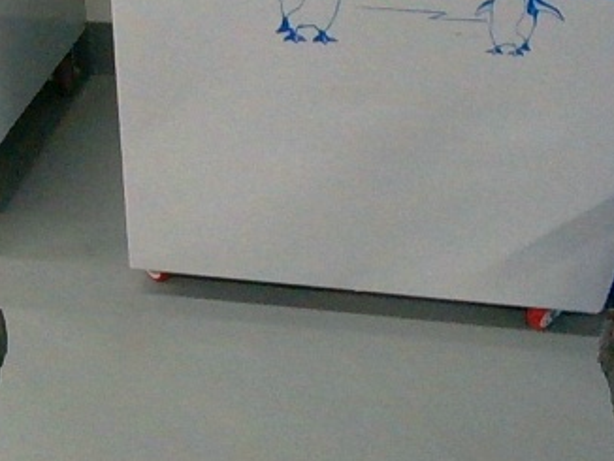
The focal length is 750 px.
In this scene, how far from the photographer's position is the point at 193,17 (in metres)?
0.647

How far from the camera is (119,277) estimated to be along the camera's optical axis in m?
0.863

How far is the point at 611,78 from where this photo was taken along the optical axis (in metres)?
0.660

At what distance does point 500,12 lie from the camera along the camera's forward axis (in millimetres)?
629

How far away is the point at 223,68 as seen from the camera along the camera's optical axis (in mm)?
684

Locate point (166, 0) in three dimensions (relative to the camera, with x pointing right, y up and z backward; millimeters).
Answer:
(-125, 204, -648)

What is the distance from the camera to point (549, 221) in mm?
746

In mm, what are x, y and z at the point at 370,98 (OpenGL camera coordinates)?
(57, 122, -696)

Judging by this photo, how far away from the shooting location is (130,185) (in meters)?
0.763

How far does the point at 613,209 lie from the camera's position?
73.8 centimetres

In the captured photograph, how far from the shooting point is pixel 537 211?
74.1 cm

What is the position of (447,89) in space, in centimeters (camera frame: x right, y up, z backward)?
(12.5, 12.8, -68.7)
